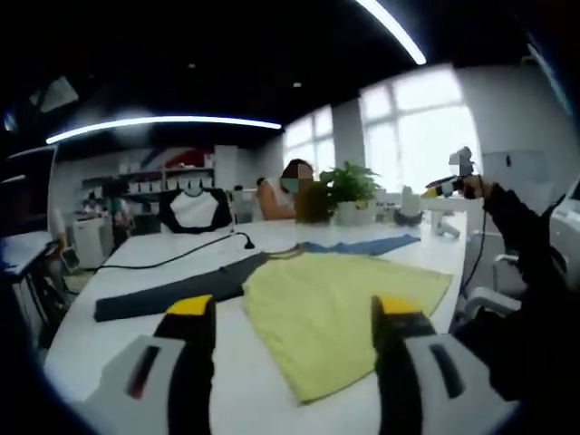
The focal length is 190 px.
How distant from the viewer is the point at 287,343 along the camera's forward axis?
0.615 ft

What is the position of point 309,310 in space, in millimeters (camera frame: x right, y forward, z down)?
(21, 260, 145)

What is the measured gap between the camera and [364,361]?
14.6 cm

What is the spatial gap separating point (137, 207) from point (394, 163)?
18.408 feet

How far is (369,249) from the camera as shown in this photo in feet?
1.77

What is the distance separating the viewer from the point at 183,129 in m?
4.09

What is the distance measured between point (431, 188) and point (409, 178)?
7.022 feet

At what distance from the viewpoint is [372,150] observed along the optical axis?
2580mm

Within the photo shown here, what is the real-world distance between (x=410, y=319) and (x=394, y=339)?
0.02m

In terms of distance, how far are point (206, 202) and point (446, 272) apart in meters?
1.26

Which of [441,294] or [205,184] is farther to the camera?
[205,184]

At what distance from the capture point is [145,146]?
3743 millimetres

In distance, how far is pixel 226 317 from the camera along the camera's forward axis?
0.790 feet

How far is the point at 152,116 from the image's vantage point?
8.194 feet

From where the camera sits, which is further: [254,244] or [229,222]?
[229,222]

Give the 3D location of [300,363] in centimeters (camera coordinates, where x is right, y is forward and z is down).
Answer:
(0.5, 15.4, 15.7)
